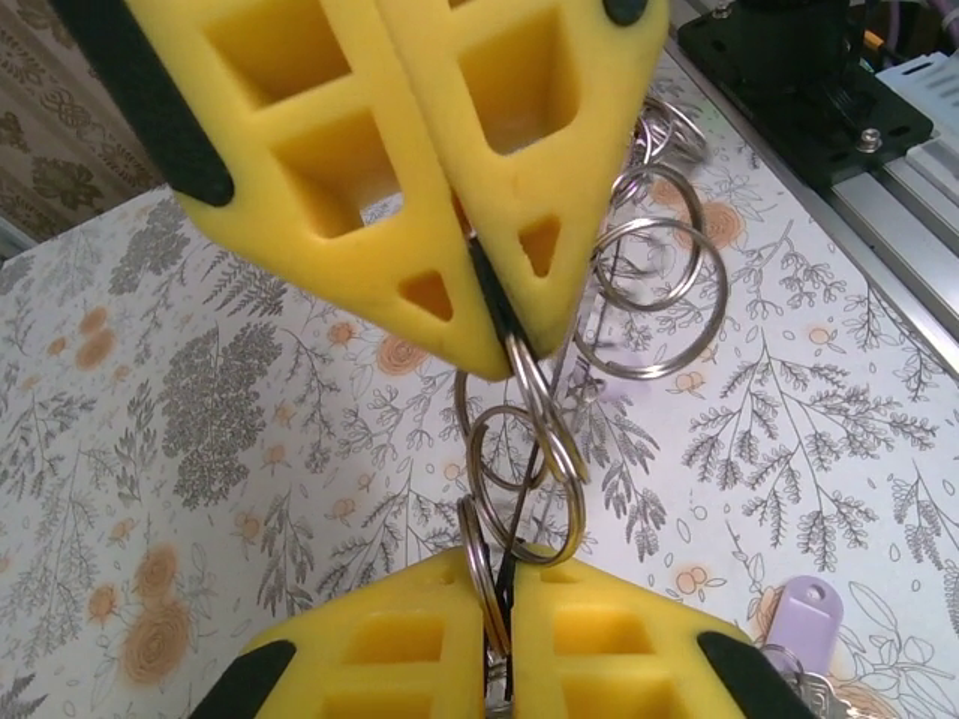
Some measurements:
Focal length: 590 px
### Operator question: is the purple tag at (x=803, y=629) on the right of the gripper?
Yes

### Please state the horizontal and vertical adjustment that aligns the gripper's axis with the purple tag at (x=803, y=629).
12.5 cm right and 12.5 cm down

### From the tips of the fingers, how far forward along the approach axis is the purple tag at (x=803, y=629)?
Approx. 9.1 cm

